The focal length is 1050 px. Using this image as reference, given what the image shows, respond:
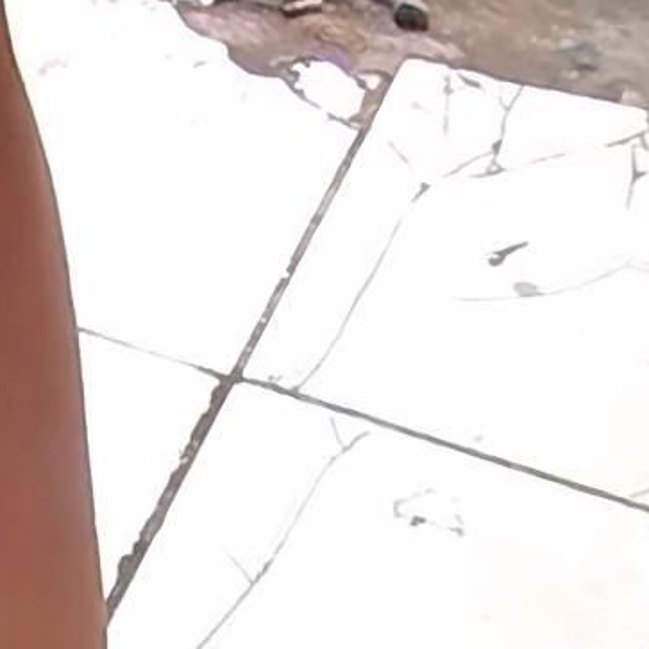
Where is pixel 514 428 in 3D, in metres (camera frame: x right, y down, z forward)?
(0.102, 0.056, 0.577)

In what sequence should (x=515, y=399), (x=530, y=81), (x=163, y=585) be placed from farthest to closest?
(x=530, y=81)
(x=515, y=399)
(x=163, y=585)

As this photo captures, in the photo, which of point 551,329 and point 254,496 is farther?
point 551,329

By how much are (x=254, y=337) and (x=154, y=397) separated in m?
0.078

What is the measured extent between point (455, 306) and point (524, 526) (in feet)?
0.512

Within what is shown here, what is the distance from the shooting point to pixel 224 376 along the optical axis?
0.597 m

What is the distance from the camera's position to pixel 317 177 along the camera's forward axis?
28.90 inches

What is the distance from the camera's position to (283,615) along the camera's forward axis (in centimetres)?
49.2

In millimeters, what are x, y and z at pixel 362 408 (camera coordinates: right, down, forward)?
(20, 46, 583)

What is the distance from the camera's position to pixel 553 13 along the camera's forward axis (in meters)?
0.888

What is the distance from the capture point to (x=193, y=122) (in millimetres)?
778

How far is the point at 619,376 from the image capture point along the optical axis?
0.605m

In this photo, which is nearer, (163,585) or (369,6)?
(163,585)

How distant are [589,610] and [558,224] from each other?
279mm

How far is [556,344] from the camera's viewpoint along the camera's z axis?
624 mm

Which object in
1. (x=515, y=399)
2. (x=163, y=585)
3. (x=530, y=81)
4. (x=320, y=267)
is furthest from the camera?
(x=530, y=81)

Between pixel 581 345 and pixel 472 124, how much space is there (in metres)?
0.227

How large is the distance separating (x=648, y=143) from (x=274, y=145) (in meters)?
0.261

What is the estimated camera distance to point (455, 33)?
0.863 meters

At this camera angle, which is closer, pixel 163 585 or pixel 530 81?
pixel 163 585

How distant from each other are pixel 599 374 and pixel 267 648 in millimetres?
249

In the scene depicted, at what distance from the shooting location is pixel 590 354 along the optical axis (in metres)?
0.615

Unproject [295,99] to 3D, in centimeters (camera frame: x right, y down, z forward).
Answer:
(-2.2, -16.9, 79.3)
